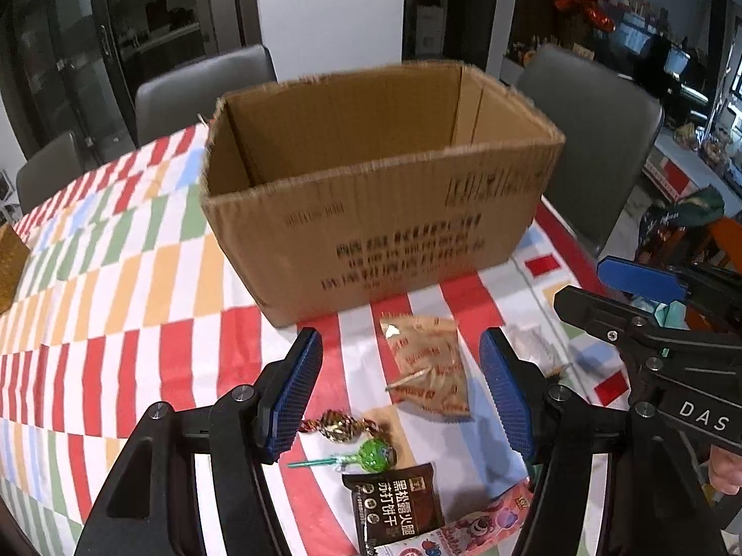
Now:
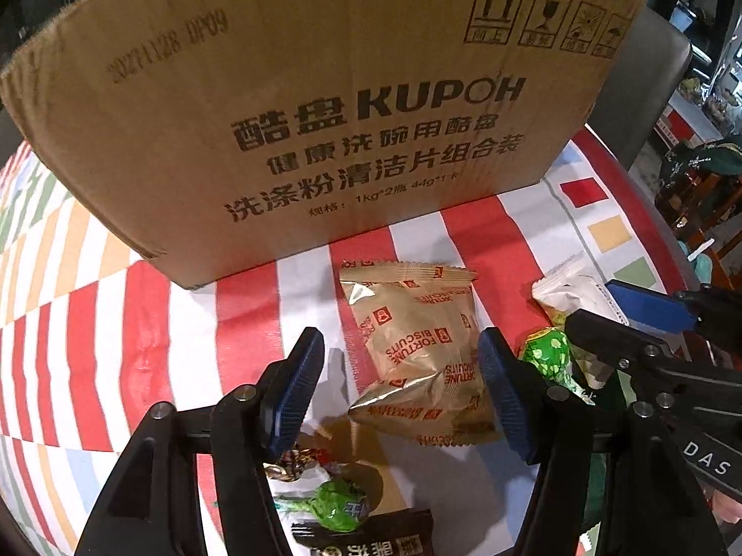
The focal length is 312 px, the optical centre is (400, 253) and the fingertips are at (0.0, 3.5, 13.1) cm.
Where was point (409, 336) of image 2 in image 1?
[418, 351]
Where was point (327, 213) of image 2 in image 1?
[373, 287]
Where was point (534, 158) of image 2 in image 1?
[496, 250]
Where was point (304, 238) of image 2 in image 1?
[356, 301]
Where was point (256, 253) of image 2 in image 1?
[327, 308]
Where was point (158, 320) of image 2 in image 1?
[251, 348]
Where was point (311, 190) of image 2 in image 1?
[367, 275]
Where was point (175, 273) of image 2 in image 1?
[274, 317]
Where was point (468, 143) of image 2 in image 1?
[452, 248]
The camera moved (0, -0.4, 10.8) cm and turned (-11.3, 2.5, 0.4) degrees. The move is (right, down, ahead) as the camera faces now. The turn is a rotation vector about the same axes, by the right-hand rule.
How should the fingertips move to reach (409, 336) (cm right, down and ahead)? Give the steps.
Match in image 1: (418, 351)
Lens distortion: too large to triangulate
Depth by eye: about 10.9 cm
Right of the camera = (x - centre x) * depth / focal length = (409 - 400) * 10.9 / 312 = 0.3 cm
Down from the camera = (y - centre y) * depth / focal length = (336 - 253) * 10.9 / 312 = 2.9 cm
From the fingertips = (right, down, depth) - fingertips = (0.3, 2.9, 10.9) - (0.0, 3.5, 13.1) = (0.3, -0.6, -2.2) cm
Between the fingers? maybe
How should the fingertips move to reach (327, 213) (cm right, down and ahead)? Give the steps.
Match in image 1: (373, 287)
Lens distortion: small
Without the rotation = (373, 287) rotated by (11.3, -2.5, -0.4) degrees = (359, 226)
Shift in x = 359 - 327 = 32 px
Pixels from centre = 359 - 400 = -41 px
Depth = (focal length * move right - pixels from centre * move ahead) / shift = (312 * 0 - (-41) * 10.8) / 32 = (0 - (-442.8)) / 32 = 442.8 / 32 = 13.8 cm
Right of the camera = (x - centre x) * depth / focal length = (327 - 400) * 13.8 / 312 = -3.2 cm
Down from the camera = (y - centre y) * depth / focal length = (213 - 253) * 13.8 / 312 = -1.8 cm
From the fingertips = (right, down, depth) - fingertips = (-3.2, -1.8, 13.8) - (0.0, 3.5, 13.1) = (-3.2, -5.3, 0.7) cm
Between the fingers? no
